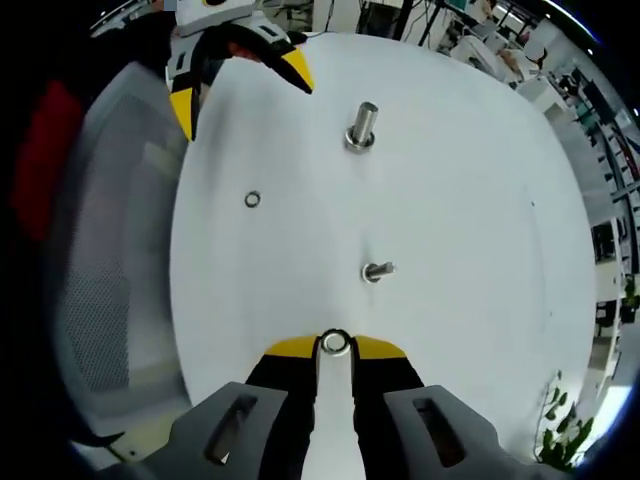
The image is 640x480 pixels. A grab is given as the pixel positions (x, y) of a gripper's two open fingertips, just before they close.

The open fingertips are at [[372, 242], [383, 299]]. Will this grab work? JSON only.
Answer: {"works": true}

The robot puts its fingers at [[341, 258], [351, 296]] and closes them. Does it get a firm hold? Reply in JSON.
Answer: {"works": false, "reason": "misses"}

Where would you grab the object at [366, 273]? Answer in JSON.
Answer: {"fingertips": [[354, 274], [403, 268]]}

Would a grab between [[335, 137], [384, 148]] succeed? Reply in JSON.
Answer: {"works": false, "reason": "misses"}

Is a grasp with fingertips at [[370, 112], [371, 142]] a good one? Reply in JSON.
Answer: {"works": true}

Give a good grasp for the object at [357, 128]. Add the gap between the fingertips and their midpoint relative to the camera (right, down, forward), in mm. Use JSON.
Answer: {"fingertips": [[353, 109], [376, 144]], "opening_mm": 58, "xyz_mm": [42, -133, 207]}

